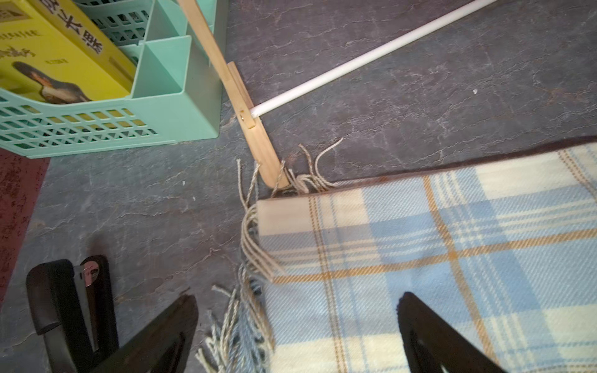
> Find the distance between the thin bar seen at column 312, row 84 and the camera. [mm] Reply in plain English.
Close to 299 millimetres.
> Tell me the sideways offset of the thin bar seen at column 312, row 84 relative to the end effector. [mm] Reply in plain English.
Should be 24 millimetres to the right.
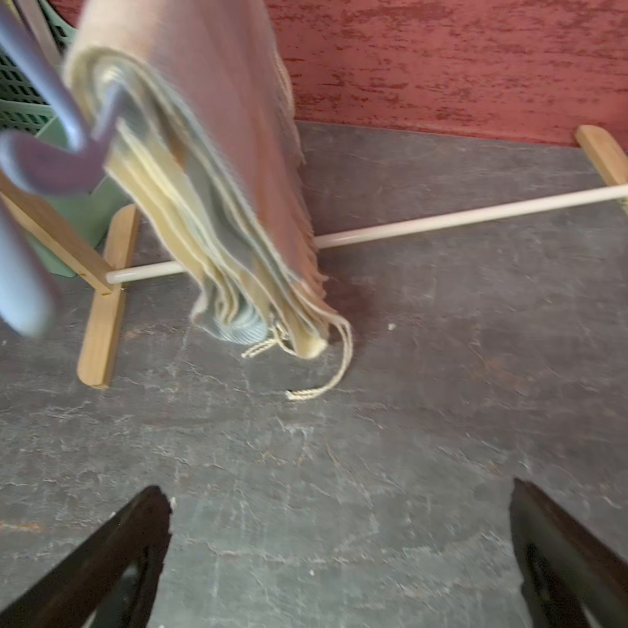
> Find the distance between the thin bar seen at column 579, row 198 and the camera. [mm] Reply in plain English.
Close to 386 millimetres.
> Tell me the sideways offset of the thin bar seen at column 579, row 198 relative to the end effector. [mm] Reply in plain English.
Should be 262 millimetres to the right.
